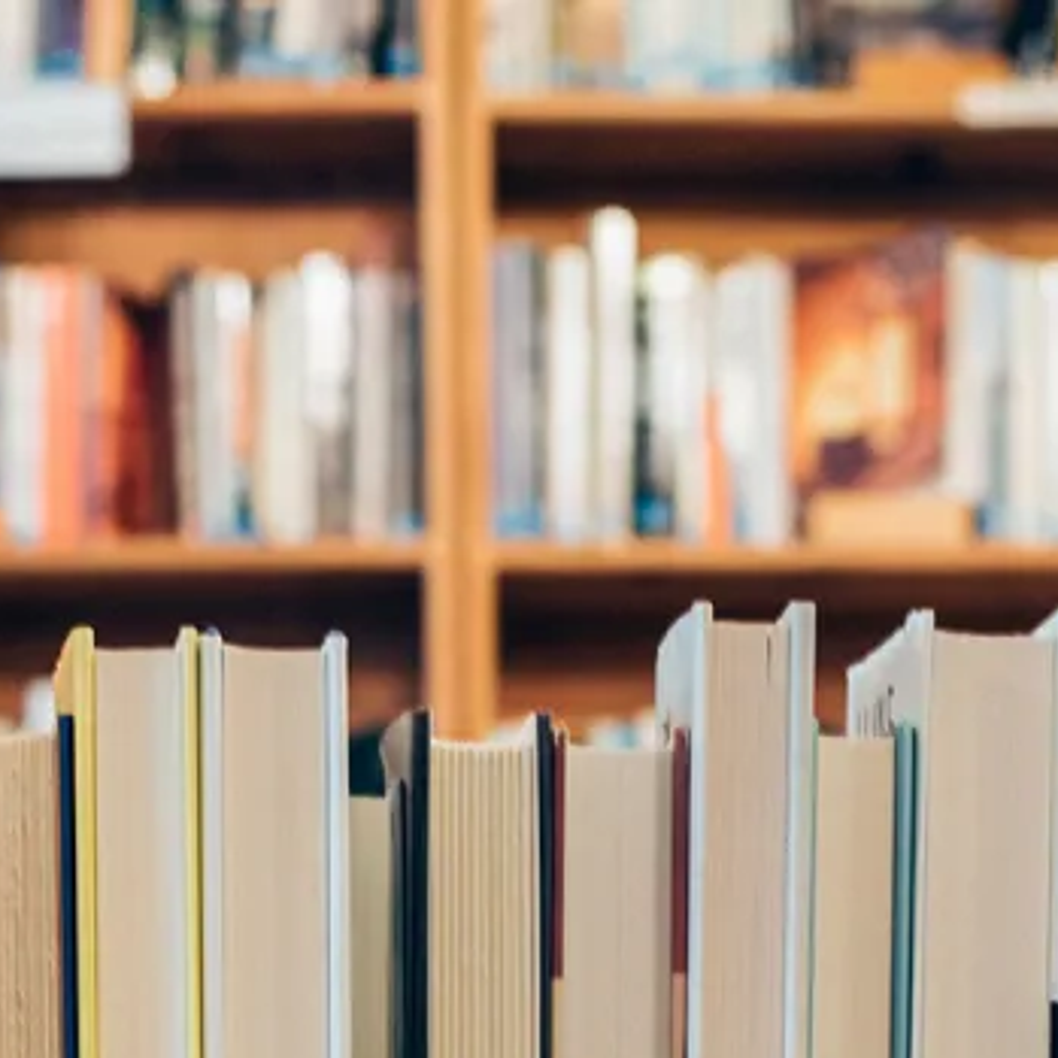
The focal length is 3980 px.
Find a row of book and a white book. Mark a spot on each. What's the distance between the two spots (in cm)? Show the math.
Row of book: pixel (1056, 392), depth ≈ 269.7 cm
White book: pixel (613, 368), depth ≈ 268.0 cm
Offset across the image ≈ 30.1 cm
Depth offset = 269.7 - 268.0 = 1.7 cm
Distance = sqrt(offset across the image^2 + depth offset^2) = sqrt(30.1^2 + 1.7^2) = 30.1 cm
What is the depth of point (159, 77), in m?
2.699
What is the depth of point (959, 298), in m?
2.703
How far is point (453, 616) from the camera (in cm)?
264.7
